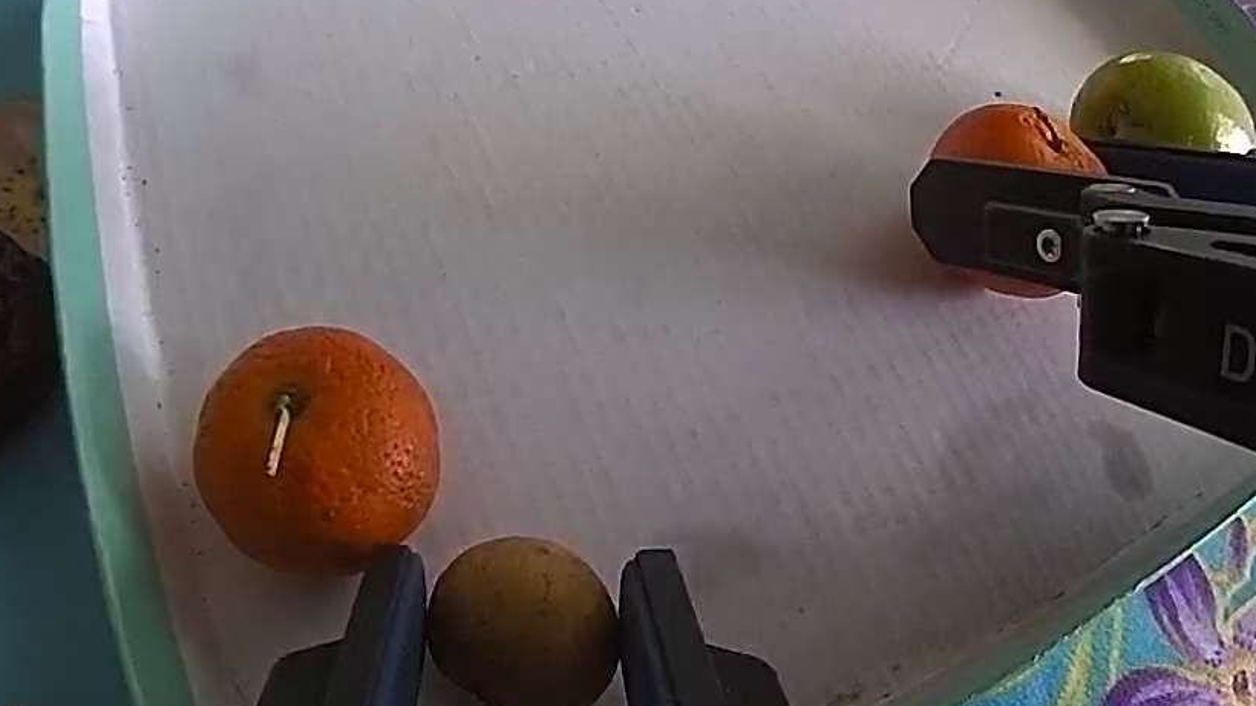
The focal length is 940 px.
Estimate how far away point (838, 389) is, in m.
0.162
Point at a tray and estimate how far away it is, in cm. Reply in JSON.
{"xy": [567, 86], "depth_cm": 19.6}
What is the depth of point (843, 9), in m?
0.217
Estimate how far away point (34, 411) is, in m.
0.152
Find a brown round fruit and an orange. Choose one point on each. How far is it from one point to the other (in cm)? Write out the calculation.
Brown round fruit: pixel (524, 633), depth ~ 11.5 cm
Orange: pixel (320, 460), depth ~ 12.0 cm
Offset across the image ~ 3.4 cm
Depth offset = 12.0 - 11.5 = 0.5 cm
Straight-line distance = sqrt(offset across the image**2 + depth offset**2) = sqrt(3.4**2 + 0.5**2) = 3.4 cm
